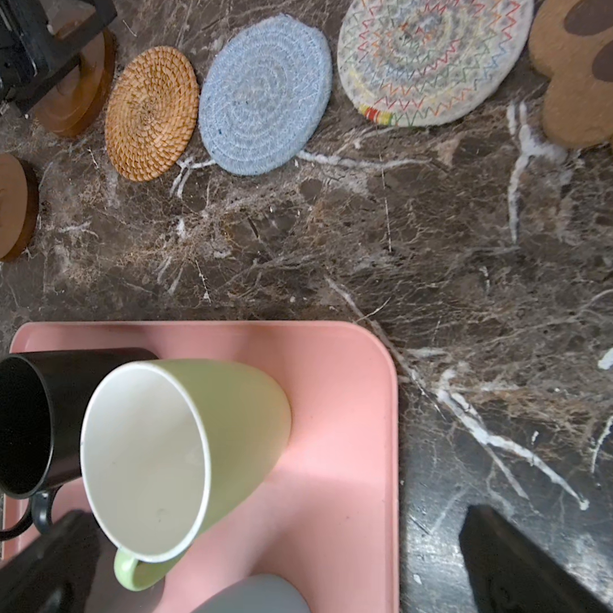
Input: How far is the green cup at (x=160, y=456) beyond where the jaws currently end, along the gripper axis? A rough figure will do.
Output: About 10 centimeters, forward only.
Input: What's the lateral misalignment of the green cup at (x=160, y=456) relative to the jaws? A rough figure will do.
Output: That's 7 centimeters to the left.
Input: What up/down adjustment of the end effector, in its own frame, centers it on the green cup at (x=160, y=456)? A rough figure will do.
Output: The gripper should go 8 centimeters down.
